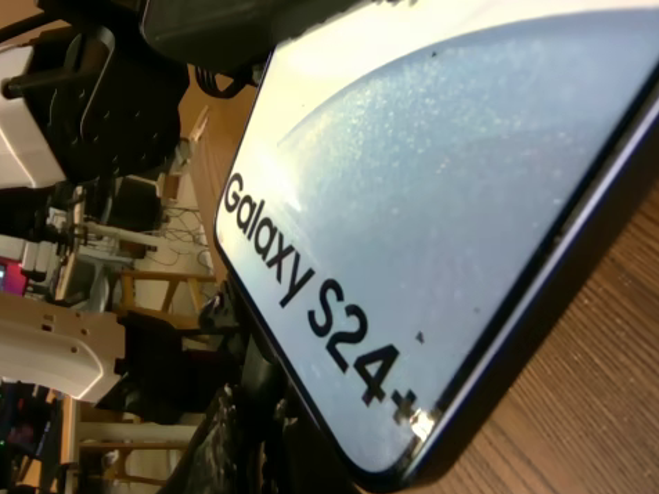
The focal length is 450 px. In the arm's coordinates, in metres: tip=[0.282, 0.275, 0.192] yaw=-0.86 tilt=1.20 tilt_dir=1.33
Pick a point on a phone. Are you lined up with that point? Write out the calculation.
Phone: pixel (468, 126)
Going straight down, the gripper lands at: (652, 435)
Gap right in the picture ≈ 0.065 m, ignoring height (the point only appears left of the landing spot because of the viewpoint)
Gap up in the picture ≈ 0.022 m
Picture right, in the arm's axes = (cos(yaw), sin(yaw)) = (cos(-0.86), sin(-0.86)) = (0.652, -0.758)
Picture up, in the arm's axes = (-sin(yaw), cos(yaw)) = (0.758, 0.652)
Move = gap right × picture right + gap up × picture up = 0.065 × (0.652, -0.758) + 0.022 × (0.758, 0.652) = (0.059, -0.035) m
Goal = tip + move = (0.282, 0.275) + (0.059, -0.035) = (0.341, 0.240) m
Length of the move = √(0.059² + (-0.035)²) = 0.069 m
Lined up (within 0.02 m)? 0.069 ≥ 0.02, so no
